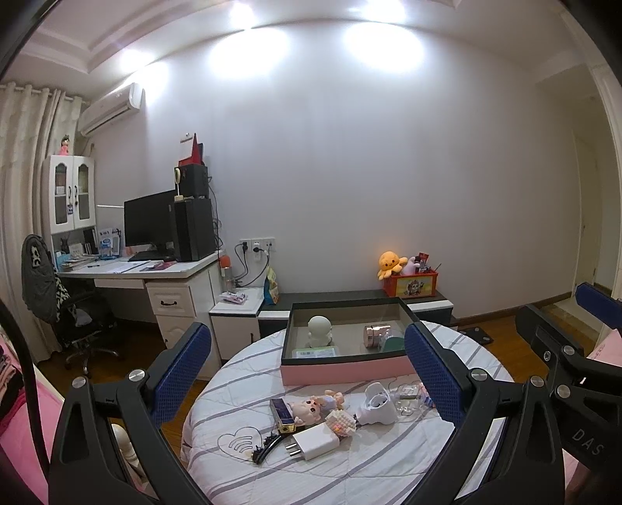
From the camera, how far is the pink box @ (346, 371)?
I'd estimate 35.3 cm.
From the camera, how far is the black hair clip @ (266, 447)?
I'd estimate 22.7 cm.
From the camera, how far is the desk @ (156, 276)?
I'd estimate 107.7 cm.
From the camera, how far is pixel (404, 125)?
I'd estimate 133.2 cm.
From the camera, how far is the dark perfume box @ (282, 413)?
I'd estimate 27.4 cm.
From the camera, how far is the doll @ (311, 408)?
I'd estimate 27.7 cm.
